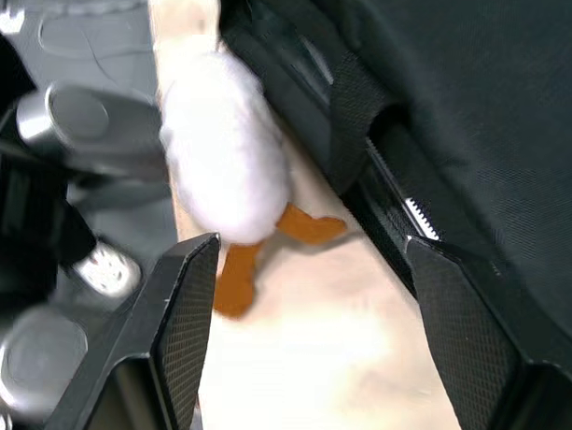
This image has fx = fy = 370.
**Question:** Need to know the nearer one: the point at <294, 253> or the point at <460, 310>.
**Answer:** the point at <460, 310>

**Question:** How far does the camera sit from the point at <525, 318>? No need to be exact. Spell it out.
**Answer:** six centimetres

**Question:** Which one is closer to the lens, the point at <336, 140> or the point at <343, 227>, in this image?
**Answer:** the point at <336, 140>

